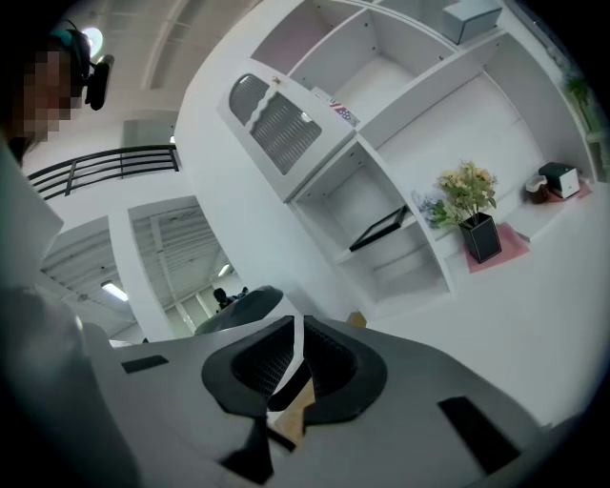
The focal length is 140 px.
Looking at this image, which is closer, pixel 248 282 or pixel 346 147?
pixel 346 147

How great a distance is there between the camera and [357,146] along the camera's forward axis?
1.094 ft

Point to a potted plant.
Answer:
[472, 214]

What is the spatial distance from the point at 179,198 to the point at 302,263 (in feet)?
5.33

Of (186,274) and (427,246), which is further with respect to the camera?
(186,274)

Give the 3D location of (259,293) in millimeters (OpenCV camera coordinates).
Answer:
(-220, 239, 671)

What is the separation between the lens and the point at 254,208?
0.96m

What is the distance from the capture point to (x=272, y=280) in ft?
3.60

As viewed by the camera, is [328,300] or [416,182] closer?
[416,182]

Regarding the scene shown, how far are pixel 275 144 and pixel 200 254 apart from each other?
394.7cm

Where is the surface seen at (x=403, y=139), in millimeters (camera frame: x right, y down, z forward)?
(378, -401, 411)

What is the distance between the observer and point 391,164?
0.47 m

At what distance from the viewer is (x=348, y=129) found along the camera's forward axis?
29.0cm

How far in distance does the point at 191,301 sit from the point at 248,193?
7.06 meters

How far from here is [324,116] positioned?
11.97 inches

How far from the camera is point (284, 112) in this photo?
358mm

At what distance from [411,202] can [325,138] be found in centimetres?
27.1

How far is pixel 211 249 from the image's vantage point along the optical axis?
137.82 inches
